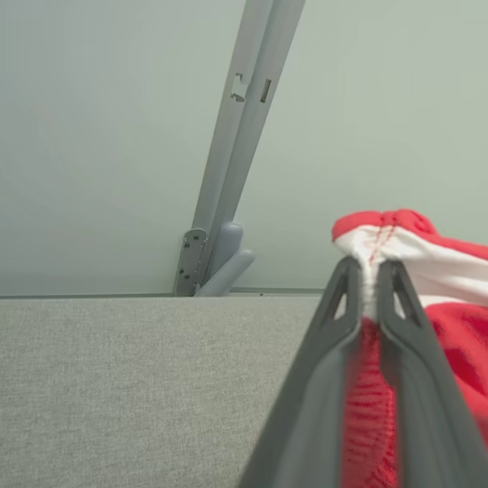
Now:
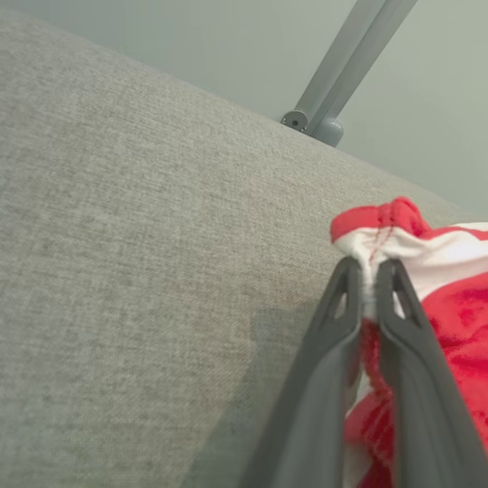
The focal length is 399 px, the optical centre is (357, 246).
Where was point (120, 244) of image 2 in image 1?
out of view
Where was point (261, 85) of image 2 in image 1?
[157, 221]
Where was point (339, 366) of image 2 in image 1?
on the gripper
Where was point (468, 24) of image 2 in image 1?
[313, 129]
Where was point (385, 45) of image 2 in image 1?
[250, 163]
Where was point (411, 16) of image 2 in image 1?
[262, 138]
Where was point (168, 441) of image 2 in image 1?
out of view
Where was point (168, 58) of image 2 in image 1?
[72, 227]
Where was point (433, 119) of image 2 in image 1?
[316, 200]
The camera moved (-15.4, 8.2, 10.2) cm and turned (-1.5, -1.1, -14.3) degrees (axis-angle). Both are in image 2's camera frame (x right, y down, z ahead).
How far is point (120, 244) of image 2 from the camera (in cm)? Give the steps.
Match in image 1: out of view, so can't triangulate
Estimated depth ≈ 11.8 cm
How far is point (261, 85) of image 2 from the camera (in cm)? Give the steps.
Match in image 1: (157, 221)
Lens distortion: small
With the camera's turn undone = (157, 221) rotated by (1.5, 1.1, 14.3) degrees = (179, 163)
Parallax in x = 179 − 261 = -82 px
Pixels from centre = 179 − 357 = -178 px
Depth = (focal length × move right − pixels from centre × move ahead) ÷ parallax = (399 × (-15.4) − (-178) × 10.2) ÷ (-82) = (-6144.6 − (-1815.6)) ÷ (-82) = -4329 ÷ (-82) = 52.8 cm
